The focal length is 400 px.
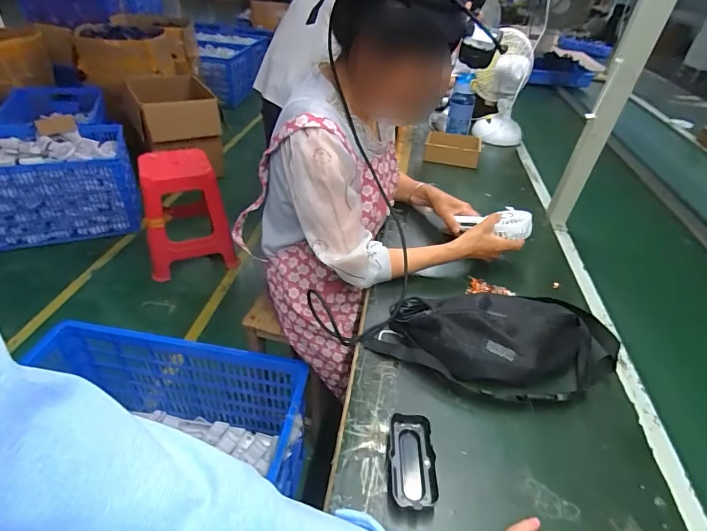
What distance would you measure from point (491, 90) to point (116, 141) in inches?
62.84

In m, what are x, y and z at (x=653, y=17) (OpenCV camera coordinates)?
(0.534, -0.441, 0.711)

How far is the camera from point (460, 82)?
3.806ft

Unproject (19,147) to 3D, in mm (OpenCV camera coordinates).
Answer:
(-1337, -472, 1600)

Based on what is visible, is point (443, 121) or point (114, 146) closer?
point (443, 121)

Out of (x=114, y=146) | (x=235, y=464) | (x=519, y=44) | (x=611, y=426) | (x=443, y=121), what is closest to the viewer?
(x=235, y=464)

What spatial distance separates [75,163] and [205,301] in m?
0.757

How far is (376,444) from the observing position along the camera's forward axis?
506 mm

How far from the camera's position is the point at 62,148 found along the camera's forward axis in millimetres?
1632

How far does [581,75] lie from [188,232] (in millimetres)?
2099

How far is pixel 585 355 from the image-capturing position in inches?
23.99

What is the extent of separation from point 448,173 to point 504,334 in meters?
0.695

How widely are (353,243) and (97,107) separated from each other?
2057mm

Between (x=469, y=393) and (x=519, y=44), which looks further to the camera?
(x=519, y=44)

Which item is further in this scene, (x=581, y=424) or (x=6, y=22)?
(x=6, y=22)

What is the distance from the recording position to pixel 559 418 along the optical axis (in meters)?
0.541

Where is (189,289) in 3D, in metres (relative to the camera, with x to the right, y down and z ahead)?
(-0.681, 0.101, 1.654)

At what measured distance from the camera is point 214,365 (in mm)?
1019

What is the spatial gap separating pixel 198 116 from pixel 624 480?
208.7 centimetres

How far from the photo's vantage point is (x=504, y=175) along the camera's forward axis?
1.207 metres

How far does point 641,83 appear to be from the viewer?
6.573ft

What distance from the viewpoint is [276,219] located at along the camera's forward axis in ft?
2.586

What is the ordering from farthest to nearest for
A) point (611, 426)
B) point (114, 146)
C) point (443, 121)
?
point (114, 146)
point (443, 121)
point (611, 426)
